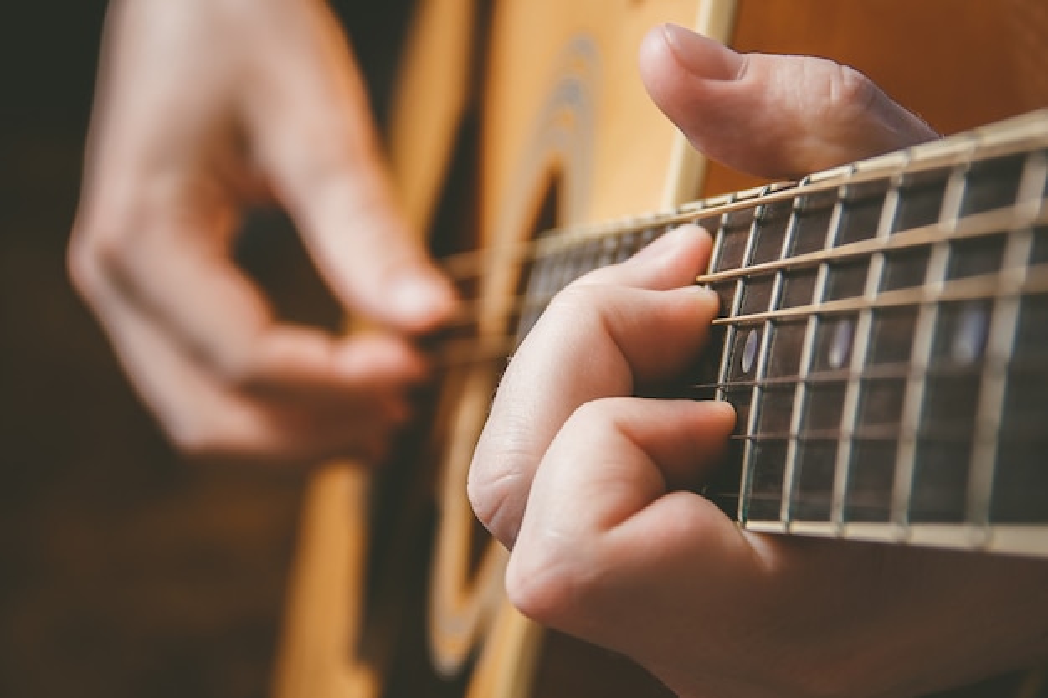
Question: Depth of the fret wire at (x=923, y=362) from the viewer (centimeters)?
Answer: Depth: 20.6cm.

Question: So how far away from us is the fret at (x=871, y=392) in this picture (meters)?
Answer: The fret at (x=871, y=392) sits about 0.213m away.

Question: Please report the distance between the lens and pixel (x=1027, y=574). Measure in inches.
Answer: Its depth is about 9.9in.

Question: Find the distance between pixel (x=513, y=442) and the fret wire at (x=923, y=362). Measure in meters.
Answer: About 0.074m apart.

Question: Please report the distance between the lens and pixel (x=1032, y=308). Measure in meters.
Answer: Looks like 0.194m.

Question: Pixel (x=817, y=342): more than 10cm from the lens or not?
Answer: Yes.

